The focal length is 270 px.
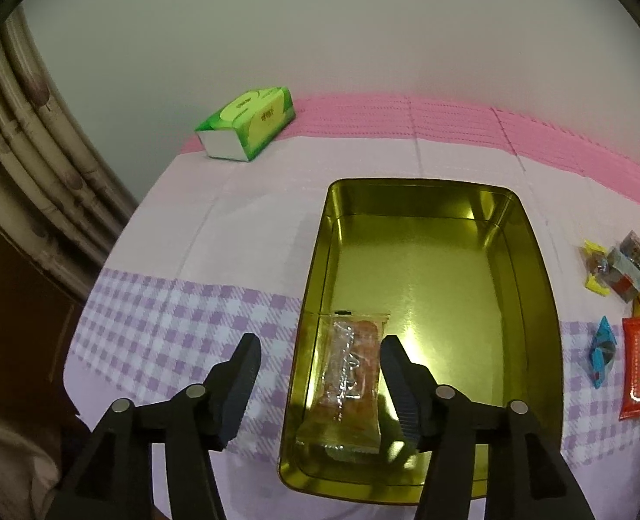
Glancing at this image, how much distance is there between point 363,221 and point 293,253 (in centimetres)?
7.5

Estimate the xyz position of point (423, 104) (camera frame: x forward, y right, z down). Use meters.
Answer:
(0.384, 0.179, -0.270)

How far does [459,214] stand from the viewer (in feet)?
0.771

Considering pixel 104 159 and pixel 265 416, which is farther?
pixel 104 159

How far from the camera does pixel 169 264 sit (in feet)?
0.919

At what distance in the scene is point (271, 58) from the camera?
39.3cm

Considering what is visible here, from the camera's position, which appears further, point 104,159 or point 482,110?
point 104,159

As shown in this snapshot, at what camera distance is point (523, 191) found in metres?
0.252

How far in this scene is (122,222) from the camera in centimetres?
82.6

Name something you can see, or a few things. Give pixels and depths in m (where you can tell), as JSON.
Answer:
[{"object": "clear-wrapped snack bar", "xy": [348, 379]}, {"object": "green tissue box", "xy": [248, 120], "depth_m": 0.329}, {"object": "gold tin", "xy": [530, 253], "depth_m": 0.168}]

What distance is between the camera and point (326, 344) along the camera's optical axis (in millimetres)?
180

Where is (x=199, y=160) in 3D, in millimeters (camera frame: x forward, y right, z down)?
(402, -205, -170)

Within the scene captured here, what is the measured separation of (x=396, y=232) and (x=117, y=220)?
101.3cm

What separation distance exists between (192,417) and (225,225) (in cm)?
25.9

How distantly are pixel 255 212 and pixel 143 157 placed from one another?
0.661 m

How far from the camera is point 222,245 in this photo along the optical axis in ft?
0.913

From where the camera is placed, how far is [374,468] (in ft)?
0.462

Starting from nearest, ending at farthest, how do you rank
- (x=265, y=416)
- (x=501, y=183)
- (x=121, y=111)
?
(x=265, y=416), (x=501, y=183), (x=121, y=111)
